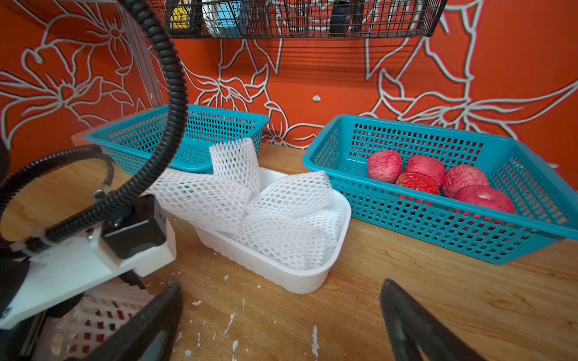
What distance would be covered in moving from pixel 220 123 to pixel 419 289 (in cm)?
56.3

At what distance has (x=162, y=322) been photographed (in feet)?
0.262

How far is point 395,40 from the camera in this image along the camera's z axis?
42.9 centimetres

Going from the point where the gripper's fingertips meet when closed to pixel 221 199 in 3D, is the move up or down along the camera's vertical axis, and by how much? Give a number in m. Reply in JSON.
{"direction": "up", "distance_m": 0.021}

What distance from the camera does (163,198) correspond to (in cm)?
26.2

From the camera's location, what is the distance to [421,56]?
1.392 ft

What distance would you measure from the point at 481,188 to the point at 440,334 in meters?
0.379

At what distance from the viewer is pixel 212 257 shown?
0.323 m

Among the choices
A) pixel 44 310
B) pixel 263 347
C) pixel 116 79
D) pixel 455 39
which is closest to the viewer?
pixel 44 310

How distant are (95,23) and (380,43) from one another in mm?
800

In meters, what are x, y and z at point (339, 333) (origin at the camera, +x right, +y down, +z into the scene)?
(0.067, 0.173, 0.239)

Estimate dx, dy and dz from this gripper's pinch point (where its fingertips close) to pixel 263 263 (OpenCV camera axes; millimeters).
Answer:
(-25, 50, 153)

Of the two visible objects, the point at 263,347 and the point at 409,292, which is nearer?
the point at 263,347

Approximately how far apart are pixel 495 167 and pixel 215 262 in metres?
0.554

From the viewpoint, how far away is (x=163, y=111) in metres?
0.610

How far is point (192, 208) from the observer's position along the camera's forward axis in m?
0.266

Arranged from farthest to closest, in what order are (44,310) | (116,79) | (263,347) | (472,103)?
(116,79), (472,103), (263,347), (44,310)

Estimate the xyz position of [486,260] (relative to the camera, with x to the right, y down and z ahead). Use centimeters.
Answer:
(30.7, 11.8, 30.4)

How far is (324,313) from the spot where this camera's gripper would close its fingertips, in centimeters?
20.2

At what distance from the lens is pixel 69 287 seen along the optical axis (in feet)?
0.483

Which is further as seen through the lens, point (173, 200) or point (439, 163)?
point (439, 163)

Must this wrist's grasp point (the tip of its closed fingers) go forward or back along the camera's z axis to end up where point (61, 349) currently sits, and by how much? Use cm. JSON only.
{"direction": "forward", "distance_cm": 4.4}

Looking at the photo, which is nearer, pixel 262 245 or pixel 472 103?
pixel 262 245

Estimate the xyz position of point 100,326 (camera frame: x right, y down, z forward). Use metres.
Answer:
(-0.140, 0.108, 0.155)

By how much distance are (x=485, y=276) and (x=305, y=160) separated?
0.303 meters

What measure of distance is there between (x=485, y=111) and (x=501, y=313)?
1.209 feet

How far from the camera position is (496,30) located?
36.6 cm
